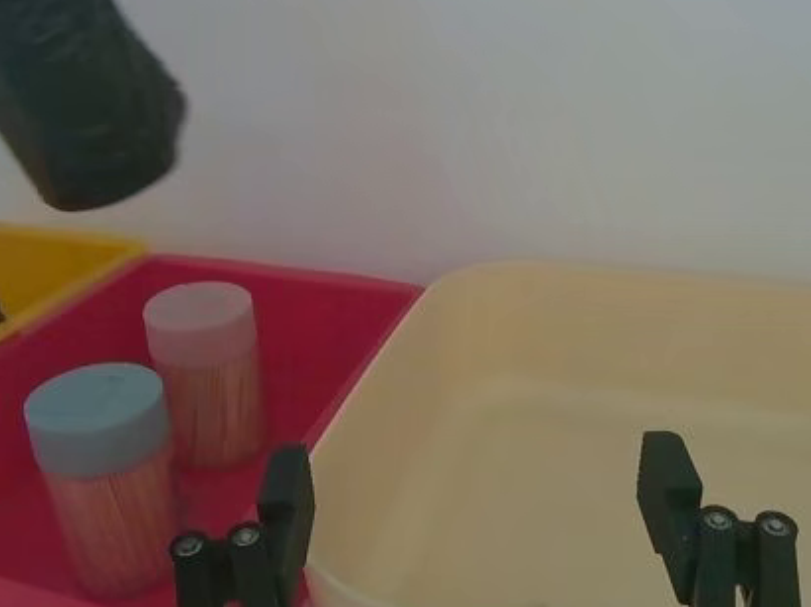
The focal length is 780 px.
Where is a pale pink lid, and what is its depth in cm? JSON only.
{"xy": [200, 323], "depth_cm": 34.7}
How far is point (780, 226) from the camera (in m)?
0.39
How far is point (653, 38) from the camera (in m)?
0.36
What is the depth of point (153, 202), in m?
0.49
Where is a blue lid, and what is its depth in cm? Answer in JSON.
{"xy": [95, 418], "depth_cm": 28.0}
